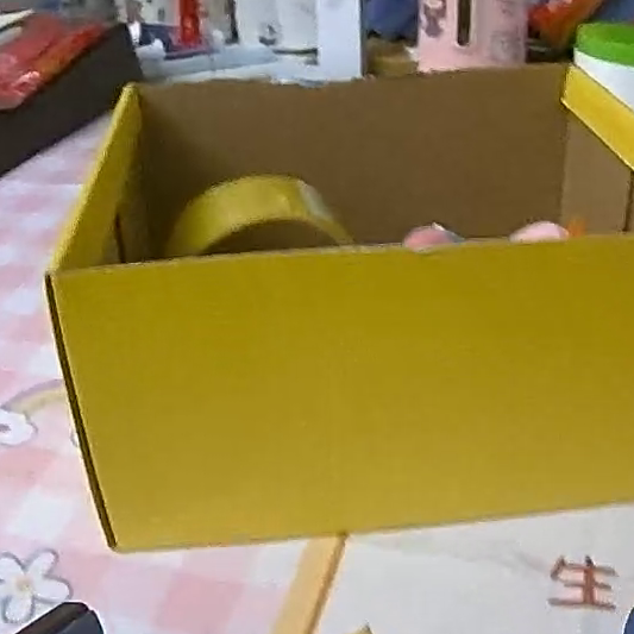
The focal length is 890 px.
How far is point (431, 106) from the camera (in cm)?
45.0
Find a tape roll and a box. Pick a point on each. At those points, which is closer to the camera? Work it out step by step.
Tape roll: at (268, 212), depth ≈ 37.8 cm
Box: at (374, 384), depth ≈ 29.1 cm
Comparison: 29.1 < 37.8
Closer: box
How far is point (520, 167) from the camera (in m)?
0.476
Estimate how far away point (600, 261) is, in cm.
27.3
